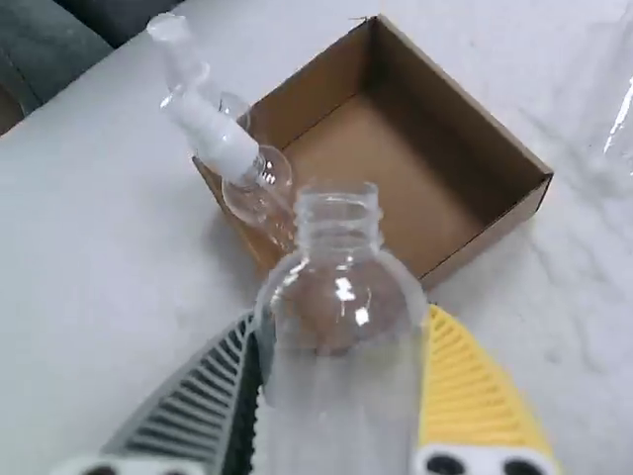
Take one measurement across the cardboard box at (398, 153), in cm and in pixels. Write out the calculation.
True span ≈ 14.9 cm
Endpoints: (305, 67), (494, 241)
Apparent span = √((494 − 305)² + (241 − 67)²) = 257 px
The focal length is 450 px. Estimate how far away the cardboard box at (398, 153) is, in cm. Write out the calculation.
Distance = focal length × true span / apparent span = 450 × 14.9 / 257 = 26.1 cm
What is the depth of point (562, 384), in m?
0.239
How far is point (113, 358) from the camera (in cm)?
29.7
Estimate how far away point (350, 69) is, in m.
0.286
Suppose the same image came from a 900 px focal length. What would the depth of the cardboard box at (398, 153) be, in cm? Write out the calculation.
Distance = focal length × true span / apparent span = 900 × 14.9 / 257 = 52.2 cm
